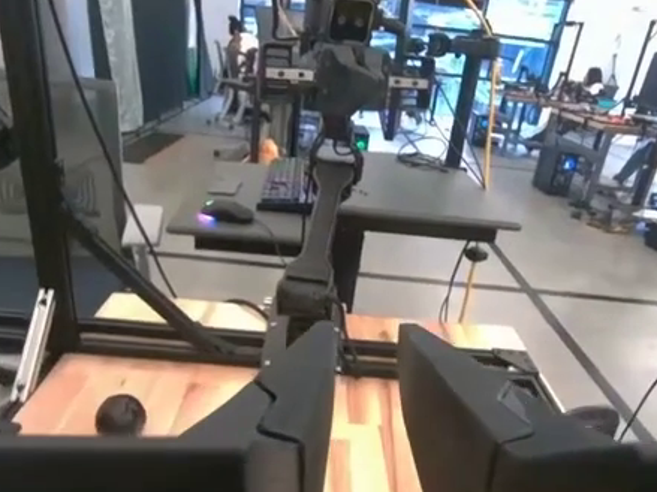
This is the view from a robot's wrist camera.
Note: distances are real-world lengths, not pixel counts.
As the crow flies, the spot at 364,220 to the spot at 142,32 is 5.45 m.
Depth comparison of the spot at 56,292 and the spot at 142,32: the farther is the spot at 142,32.
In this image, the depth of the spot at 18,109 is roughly 0.58 m.
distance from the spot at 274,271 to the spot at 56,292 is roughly 2.34 m
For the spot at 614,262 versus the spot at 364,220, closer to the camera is the spot at 364,220.
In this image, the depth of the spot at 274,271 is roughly 3.03 m.
